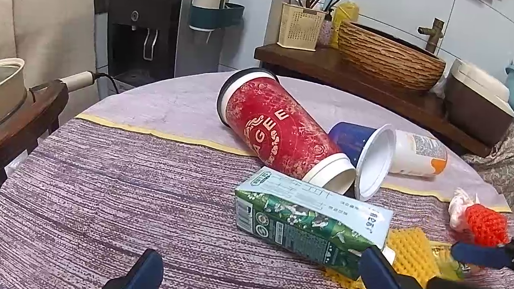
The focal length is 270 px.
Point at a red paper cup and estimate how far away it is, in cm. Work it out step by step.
Location: (283, 132)
Edges: (262, 161), (308, 113)
Apparent size = sqrt((308 - 262)**2 + (161 - 113)**2) = 66 px
Actual size ~ 6.8 cm
Distance from the camera = focal length * actual size / apparent size = 270 * 6.8 / 66 = 27.8 cm
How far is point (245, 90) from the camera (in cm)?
28.6
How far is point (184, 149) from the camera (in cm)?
30.2
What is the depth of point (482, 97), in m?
0.499
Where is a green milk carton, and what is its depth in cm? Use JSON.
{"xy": [311, 221], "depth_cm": 18.4}
